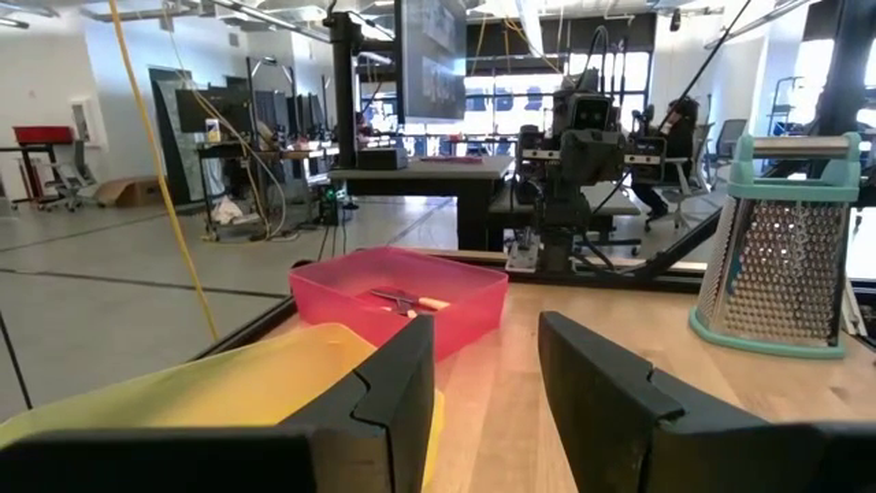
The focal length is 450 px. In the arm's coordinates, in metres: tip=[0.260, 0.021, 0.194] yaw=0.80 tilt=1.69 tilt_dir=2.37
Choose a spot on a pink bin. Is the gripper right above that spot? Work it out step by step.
Pink bin: at (460, 322)
Spot straight below the gripper: below the image
Offset right in the image ≈ 0.009 m
Offset up in the image ≈ 0.395 m
Image right, in the arm's axes = (cos(yaw), sin(yaw)) = (cos(0.80), sin(0.80)) = (0.697, 0.717)
Image up, in the arm's axes = (-sin(yaw), cos(yaw)) = (-0.717, 0.697)
Move = offset right * image right + offset up * image up = 0.009 * (0.697, 0.717) + 0.395 * (-0.717, 0.697) = (-0.277, 0.282) m
New position = tip + move = (0.260, 0.021) + (-0.277, 0.282) = (-0.017, 0.303) m
Distance to move = sqrt((-0.277)^2 + 0.282^2) = 0.395 m
Lined up (within 0.02 m)? 0.395 >= 0.02, so no
